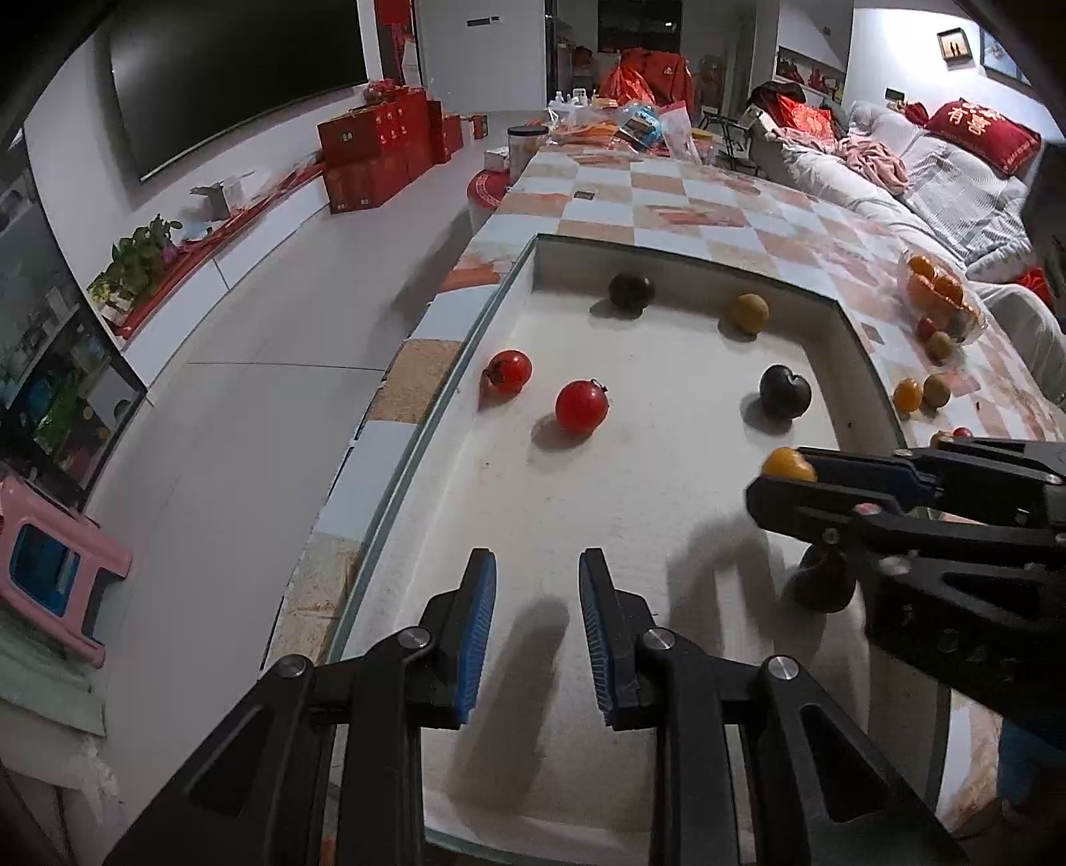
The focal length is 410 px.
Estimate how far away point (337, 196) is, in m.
1.689
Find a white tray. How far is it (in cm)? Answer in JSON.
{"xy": [534, 780], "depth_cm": 10.0}
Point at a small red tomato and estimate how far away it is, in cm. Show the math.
Location: (583, 404)
Opposite edges: (562, 426), (602, 386)
Size in pixels = √((602 − 562)² + (426 − 386)²) = 57 px
True size ≈ 2.4 cm
Depth = focal length × true size ÷ size in pixels = 410 × 2.4 ÷ 57 = 17.3 cm
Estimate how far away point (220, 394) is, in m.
1.011
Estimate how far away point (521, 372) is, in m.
0.186
